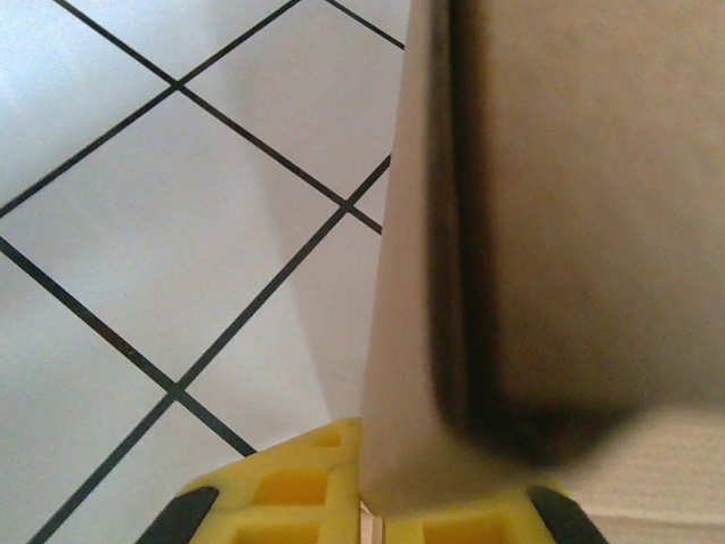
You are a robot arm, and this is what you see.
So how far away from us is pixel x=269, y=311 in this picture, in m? 0.173 m.
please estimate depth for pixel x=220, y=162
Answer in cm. 19.7 cm.
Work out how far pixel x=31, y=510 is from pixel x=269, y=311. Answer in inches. 3.8 in.
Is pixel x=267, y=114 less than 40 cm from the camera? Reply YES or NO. YES.
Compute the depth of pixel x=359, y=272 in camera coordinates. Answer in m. 0.185 m.
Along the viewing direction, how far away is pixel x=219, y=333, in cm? 16.7 cm.
